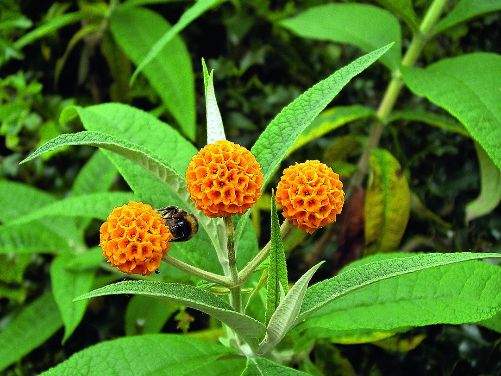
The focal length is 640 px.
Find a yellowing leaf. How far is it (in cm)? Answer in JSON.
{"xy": [385, 203], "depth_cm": 24.8}
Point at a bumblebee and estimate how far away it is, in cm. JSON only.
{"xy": [179, 223], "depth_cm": 16.4}
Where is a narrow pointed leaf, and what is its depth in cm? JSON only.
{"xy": [301, 118], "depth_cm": 17.0}
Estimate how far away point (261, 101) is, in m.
0.32
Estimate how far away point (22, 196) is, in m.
0.27
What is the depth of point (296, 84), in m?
0.34
